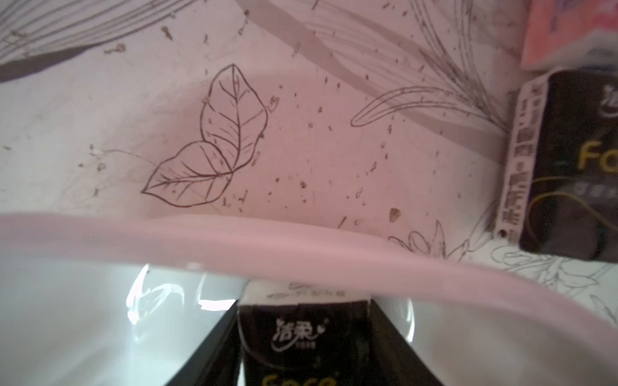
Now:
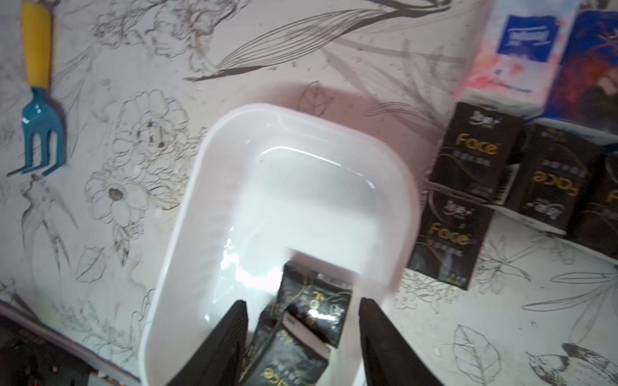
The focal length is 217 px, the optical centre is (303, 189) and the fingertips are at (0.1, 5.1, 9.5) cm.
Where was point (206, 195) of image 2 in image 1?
out of view
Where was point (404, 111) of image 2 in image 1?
[430, 103]
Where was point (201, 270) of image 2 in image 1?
out of view
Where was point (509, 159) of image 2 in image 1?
out of view
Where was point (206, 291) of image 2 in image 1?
out of view
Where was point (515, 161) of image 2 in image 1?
out of view
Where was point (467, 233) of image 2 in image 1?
out of view
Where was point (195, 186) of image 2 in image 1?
out of view
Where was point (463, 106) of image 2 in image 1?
[576, 80]
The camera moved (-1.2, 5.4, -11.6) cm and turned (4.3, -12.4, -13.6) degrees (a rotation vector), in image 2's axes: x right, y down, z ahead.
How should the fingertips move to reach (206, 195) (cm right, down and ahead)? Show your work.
Same point in image 1: out of view, so can't triangulate
Estimated depth ≈ 18.7 cm
Right of the camera = (x - centre x) · depth / focal length = (206 - 303) · 18.7 / 217 = -8.4 cm
Down from the camera = (y - centre y) · depth / focal length = (195 - 189) · 18.7 / 217 = 0.5 cm
From the fingertips = (right, down, depth) - fingertips = (-8.4, 0.5, 18.7) - (0.1, 5.1, 9.5) = (-8.5, -4.6, 9.2) cm
Is that point where the fingertips would close? no
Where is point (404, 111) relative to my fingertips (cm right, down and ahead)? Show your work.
Same point in image 1: (430, 103)
Lens distortion: small
Without the rotation = (430, 103) rotated by (-4.3, 12.4, 13.6) degrees = (518, 150)
Disparity in x = 518 - 404 = 114 px
Pixels from centre = 518 - 303 = 215 px
Depth = (focal length · move right - pixels from centre · move ahead) / disparity = (217 · (-1.2) - 215 · (-11.6)) / 114 = (-260.4 - (-2494)) / 114 = 2233.6 / 114 = 19.6 cm
Right of the camera ≈ 9.1 cm
Down from the camera ≈ -6.5 cm
From the fingertips = (right, down, depth) - fingertips = (9.1, -6.5, 19.6) - (0.1, 5.1, 9.5) = (9.0, -11.6, 10.1) cm
Is that point where the fingertips would close? no
